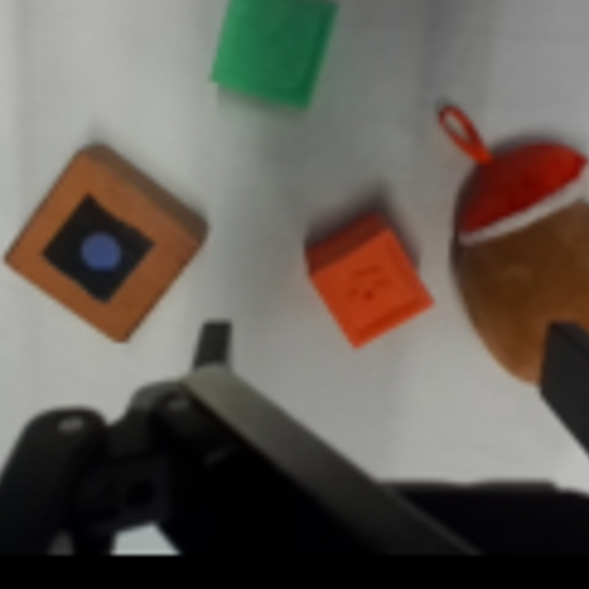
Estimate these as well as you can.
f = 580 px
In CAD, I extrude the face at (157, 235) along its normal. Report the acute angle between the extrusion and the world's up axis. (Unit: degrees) 1°.
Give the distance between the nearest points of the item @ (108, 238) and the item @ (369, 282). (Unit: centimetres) 6.7 centimetres.
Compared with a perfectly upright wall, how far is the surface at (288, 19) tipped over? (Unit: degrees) 87°.
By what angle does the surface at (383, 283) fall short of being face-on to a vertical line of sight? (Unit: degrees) 4°.
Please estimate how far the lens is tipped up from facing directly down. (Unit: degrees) 20°.
